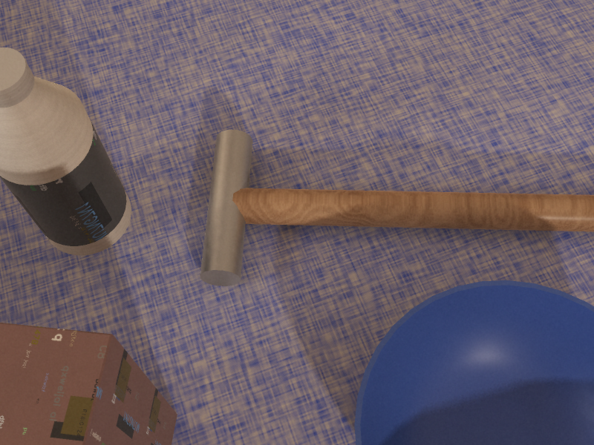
Checking: how far is the hammer located at <358, 209> from my camera right now? (in inches) Answer: Around 18.7 in
What is the depth value of the point at <324, 261>? (in inches) Answer: Around 19.1 in
Depth of the point at <490, 354> from the viewer? (in inches) Answer: Around 17.1 in
The point at <30, 133> closer than 7 in to the lens? Answer: No
Compute the depth of the point at <587, 366> in camera coordinates. (in inches) Answer: Around 16.3 in
how far away is the point at <573, 351> from the camera in this shot
(in inches) Answer: Around 16.4 in
Please tell me the depth of the point at <167, 406> as seen from the camera. (in inches) Answer: Around 16.2 in
